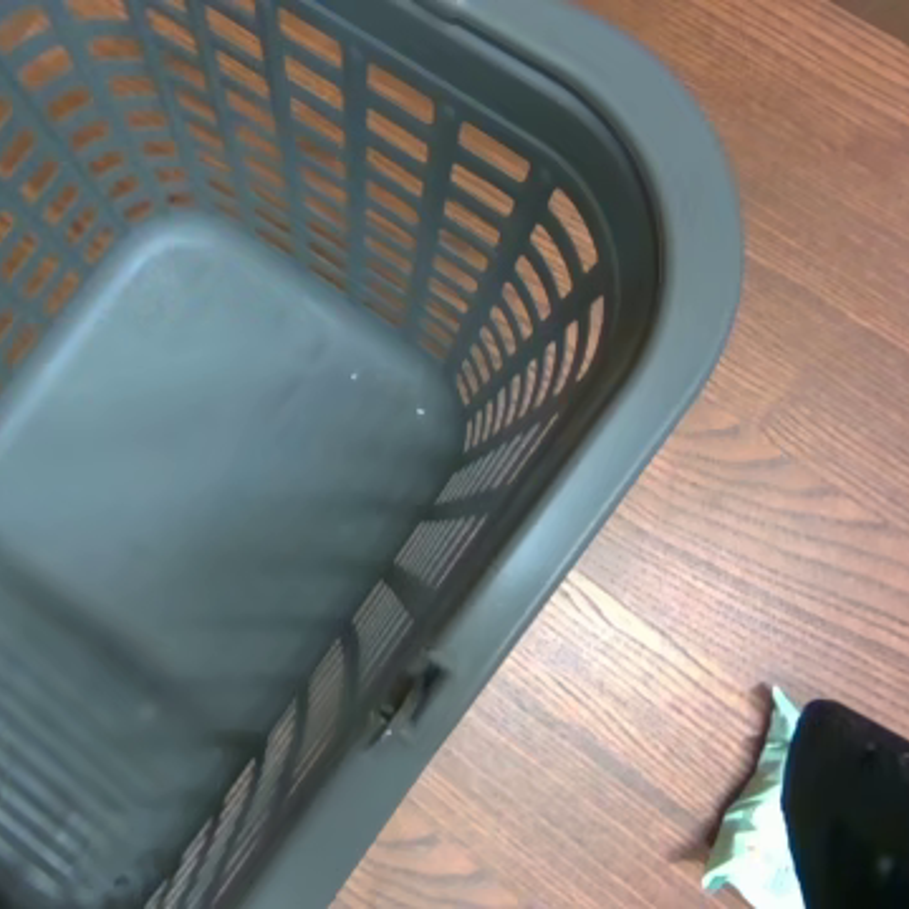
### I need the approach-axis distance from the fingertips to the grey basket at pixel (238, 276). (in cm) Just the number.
40.1

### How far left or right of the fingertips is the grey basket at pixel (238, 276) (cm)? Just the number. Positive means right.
-5.9

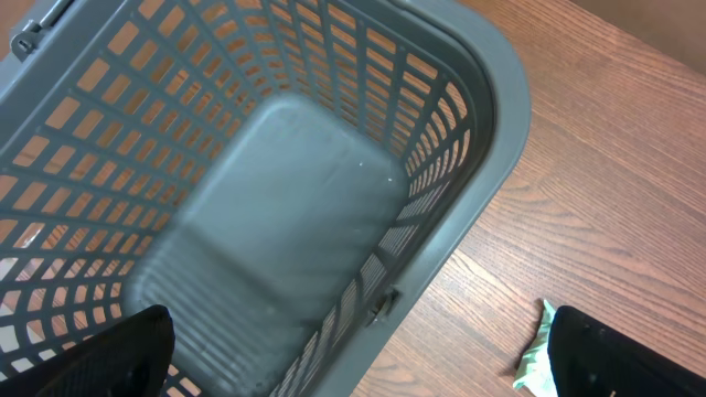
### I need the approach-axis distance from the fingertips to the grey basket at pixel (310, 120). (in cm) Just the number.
40.1

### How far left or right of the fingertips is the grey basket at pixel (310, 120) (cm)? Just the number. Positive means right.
-5.9

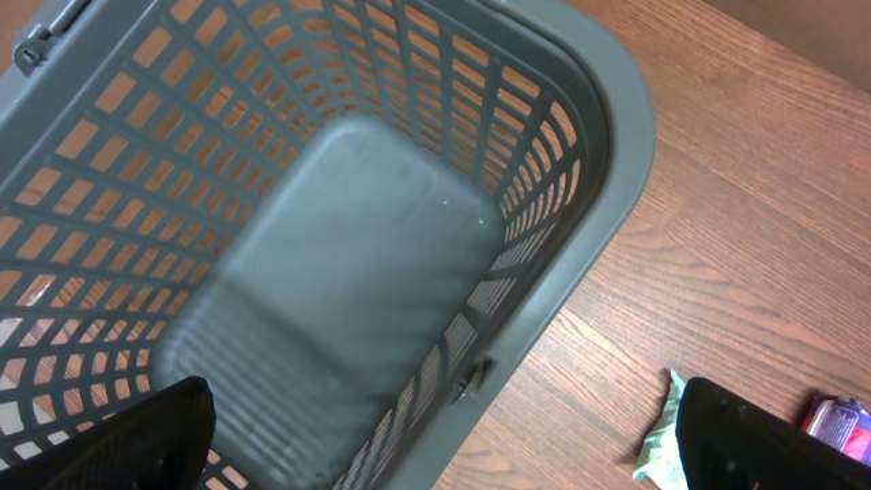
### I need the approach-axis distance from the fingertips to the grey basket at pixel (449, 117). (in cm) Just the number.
29.7

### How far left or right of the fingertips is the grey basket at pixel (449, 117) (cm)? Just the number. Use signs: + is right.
+1.0

